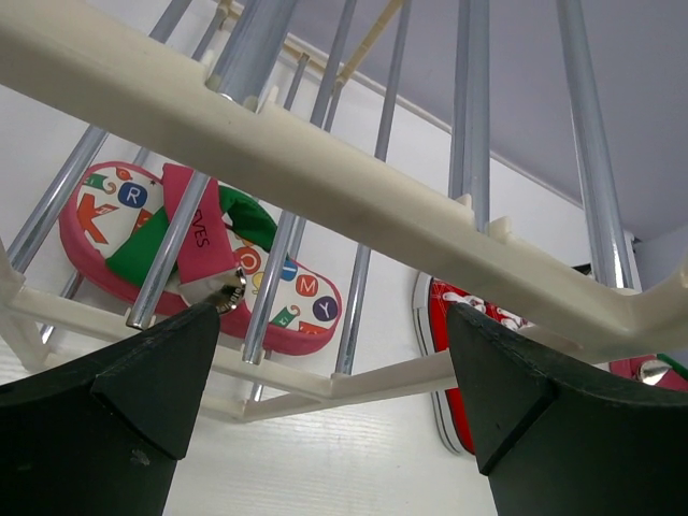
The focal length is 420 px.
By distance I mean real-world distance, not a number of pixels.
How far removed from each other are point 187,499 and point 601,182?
0.368 metres

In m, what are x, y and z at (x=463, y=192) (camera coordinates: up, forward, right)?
(0.016, 0.093, 0.026)

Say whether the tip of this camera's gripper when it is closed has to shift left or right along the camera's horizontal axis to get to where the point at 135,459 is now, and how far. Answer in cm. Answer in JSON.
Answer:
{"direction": "left", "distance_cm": 4.1}

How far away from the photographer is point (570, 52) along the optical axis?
16.0cm

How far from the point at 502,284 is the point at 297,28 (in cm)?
61.4

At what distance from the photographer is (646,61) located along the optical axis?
1.895 ft

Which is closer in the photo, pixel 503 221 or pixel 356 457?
pixel 503 221

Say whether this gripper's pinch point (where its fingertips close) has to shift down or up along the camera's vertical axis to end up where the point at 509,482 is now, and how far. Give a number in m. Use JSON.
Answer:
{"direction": "down", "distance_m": 0.033}

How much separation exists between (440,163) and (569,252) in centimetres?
30.6

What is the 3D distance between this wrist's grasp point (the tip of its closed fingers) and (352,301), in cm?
11.0

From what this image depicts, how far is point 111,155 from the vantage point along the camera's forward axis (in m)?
0.400

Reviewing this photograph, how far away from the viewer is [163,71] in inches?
2.50

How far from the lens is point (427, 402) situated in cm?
48.9

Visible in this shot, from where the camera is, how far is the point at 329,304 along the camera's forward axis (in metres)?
0.388

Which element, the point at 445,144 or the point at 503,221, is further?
the point at 445,144

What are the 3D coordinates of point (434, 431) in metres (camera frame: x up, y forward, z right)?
(-0.192, 0.480, 0.101)

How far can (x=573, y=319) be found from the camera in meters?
0.100

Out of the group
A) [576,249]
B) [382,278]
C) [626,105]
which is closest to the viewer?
[382,278]

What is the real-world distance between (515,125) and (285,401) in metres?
0.630

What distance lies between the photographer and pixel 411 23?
1.897ft

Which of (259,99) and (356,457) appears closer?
(259,99)

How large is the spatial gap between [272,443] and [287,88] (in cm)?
42.7

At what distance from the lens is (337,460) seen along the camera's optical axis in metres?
0.413

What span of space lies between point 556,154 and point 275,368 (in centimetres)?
72.2

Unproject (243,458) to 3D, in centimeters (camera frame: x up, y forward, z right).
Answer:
(-17.2, 37.1, -9.2)

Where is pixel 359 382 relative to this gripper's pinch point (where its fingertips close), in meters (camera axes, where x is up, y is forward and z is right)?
(-0.044, 0.065, 0.012)

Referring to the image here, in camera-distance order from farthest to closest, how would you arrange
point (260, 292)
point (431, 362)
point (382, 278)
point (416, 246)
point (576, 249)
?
point (576, 249), point (382, 278), point (260, 292), point (431, 362), point (416, 246)
